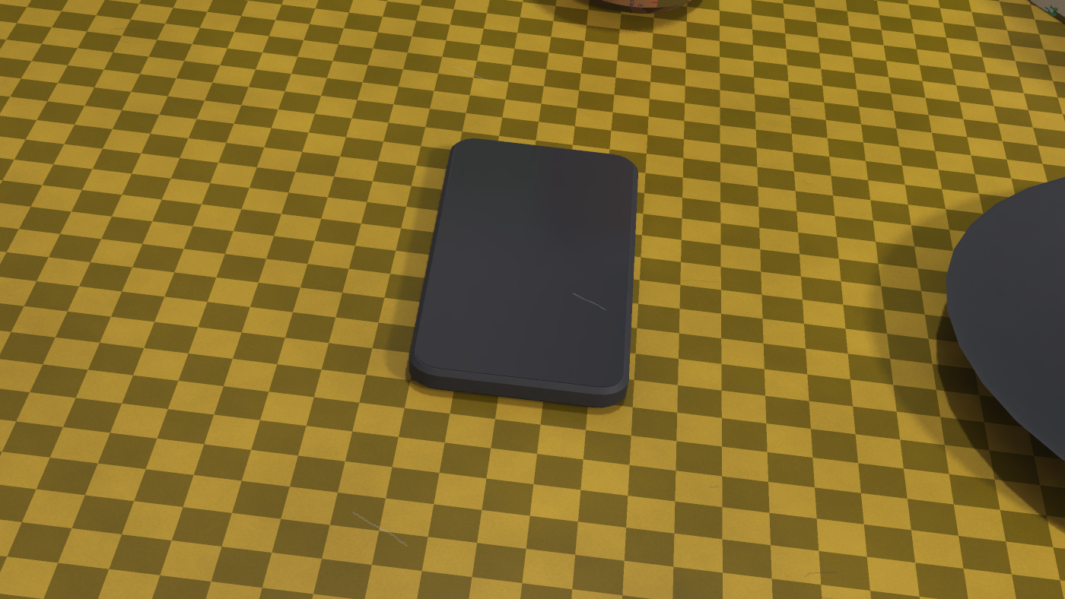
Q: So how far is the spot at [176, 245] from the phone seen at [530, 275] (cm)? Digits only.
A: 12.3
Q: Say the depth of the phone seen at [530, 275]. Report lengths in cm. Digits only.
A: 66.1
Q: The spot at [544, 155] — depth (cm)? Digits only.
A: 72.6
